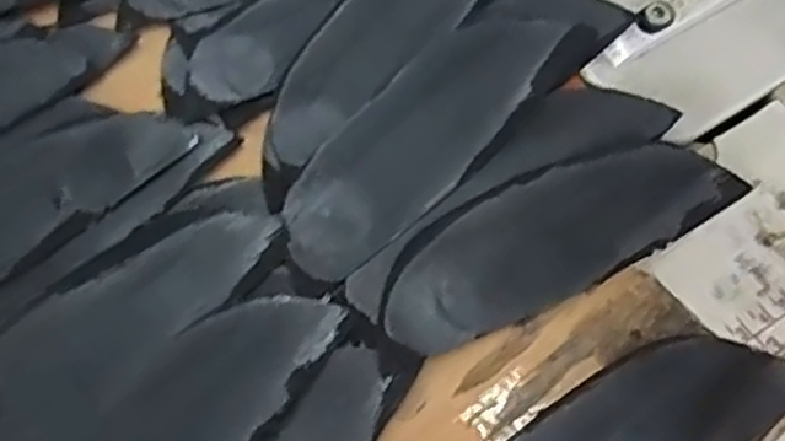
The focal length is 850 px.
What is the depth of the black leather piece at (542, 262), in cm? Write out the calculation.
Opposite edges: (384, 326), (706, 158)
True span ≈ 12.9 cm
Span in the image = √((706 - 384)² + (326 - 158)²) = 363 px
Depth = focal length · true span / span in the image = 850 · 12.9 / 363 = 30.2 cm
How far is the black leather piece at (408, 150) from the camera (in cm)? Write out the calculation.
Opposite edges: (294, 262), (549, 20)
True span ≈ 13.1 cm
Span in the image = √((549 - 294)² + (262 - 20)²) = 352 px
Depth = focal length · true span / span in the image = 850 · 13.1 / 352 = 31.6 cm
